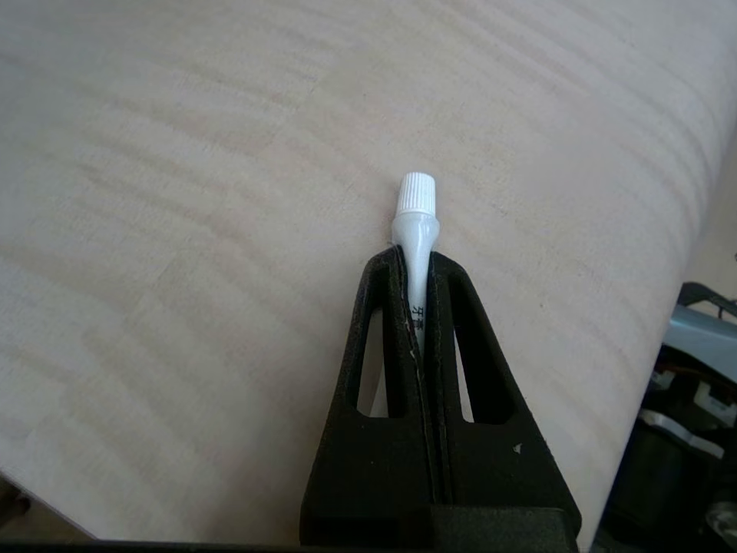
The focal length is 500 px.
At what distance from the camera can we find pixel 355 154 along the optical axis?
0.140m

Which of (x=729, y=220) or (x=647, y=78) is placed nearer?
(x=647, y=78)

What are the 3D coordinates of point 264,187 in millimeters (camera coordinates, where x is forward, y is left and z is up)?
(133, 28, 24)

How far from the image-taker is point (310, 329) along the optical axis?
0.400 feet

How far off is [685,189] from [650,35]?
0.184ft

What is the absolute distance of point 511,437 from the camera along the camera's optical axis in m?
0.080

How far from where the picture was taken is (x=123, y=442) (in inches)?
4.26

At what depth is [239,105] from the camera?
0.141m

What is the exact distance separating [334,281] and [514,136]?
0.070 meters

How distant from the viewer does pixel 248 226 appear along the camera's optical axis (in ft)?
0.423

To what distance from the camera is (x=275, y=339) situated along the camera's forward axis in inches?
4.72

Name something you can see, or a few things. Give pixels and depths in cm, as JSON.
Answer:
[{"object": "tube", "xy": [415, 254], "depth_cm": 11.9}]

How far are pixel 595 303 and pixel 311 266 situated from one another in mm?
77

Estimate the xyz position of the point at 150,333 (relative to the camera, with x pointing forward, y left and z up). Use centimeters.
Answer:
(11.7, 5.1, -1.3)

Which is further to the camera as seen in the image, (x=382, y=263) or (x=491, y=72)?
(x=491, y=72)

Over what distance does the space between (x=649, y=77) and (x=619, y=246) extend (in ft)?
0.208

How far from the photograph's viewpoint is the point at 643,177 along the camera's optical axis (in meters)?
0.150

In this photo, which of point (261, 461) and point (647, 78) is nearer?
point (261, 461)
